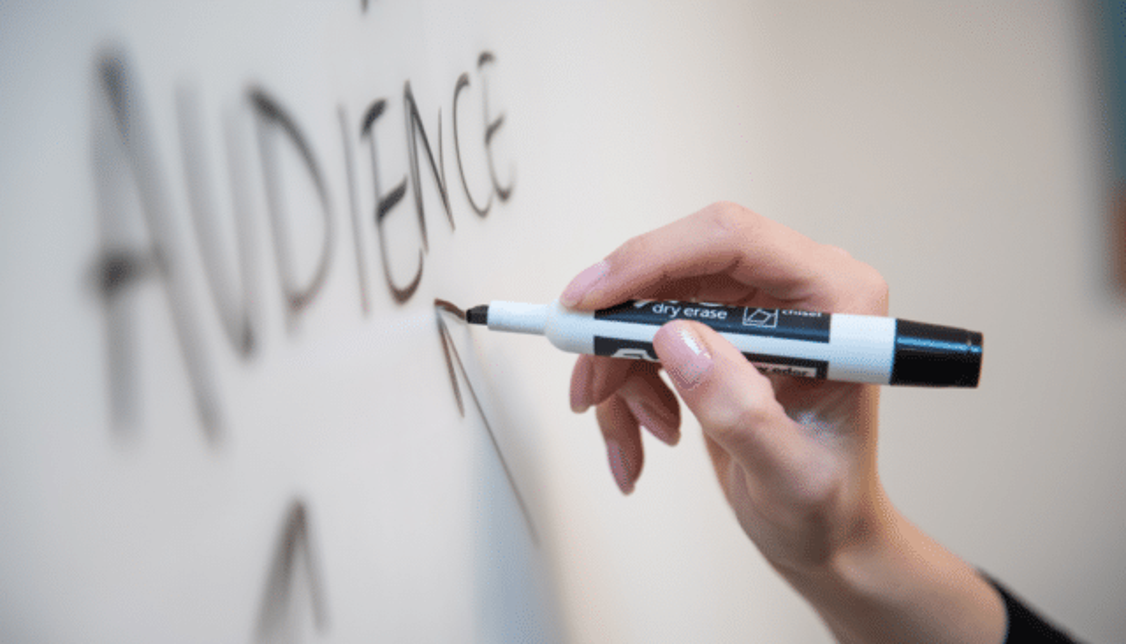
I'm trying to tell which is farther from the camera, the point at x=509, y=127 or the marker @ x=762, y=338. The point at x=509, y=127
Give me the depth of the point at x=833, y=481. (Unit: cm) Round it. Approx. 14 cm
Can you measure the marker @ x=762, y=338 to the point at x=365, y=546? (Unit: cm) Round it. Approx. 8 cm
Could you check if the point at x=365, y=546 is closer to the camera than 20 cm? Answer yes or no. Yes
